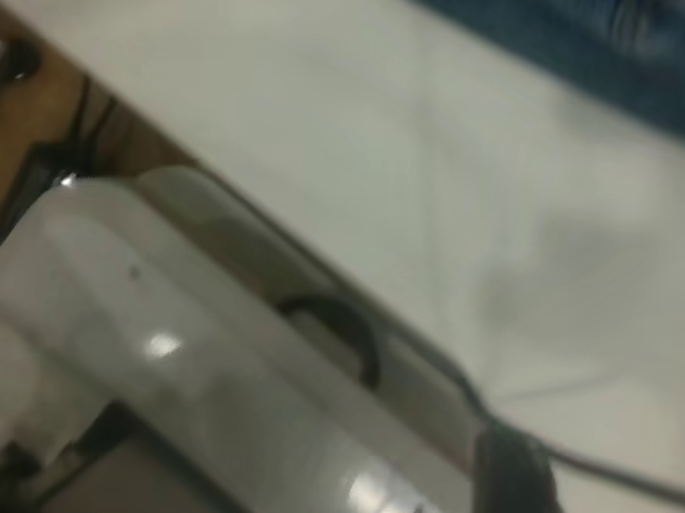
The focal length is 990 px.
the depth at pixel <119, 56>?
1. 42 cm 2. 13 cm 3. 23 cm
1. 42 cm

the depth at pixel <661, 321>?
1. 40 cm 2. 24 cm
1. 40 cm

the depth at pixel <530, 305>?
1. 41 cm 2. 26 cm 3. 64 cm 4. 16 cm
1. 41 cm

the depth at pixel <485, 306>?
1. 151 cm 2. 41 cm 3. 79 cm
2. 41 cm

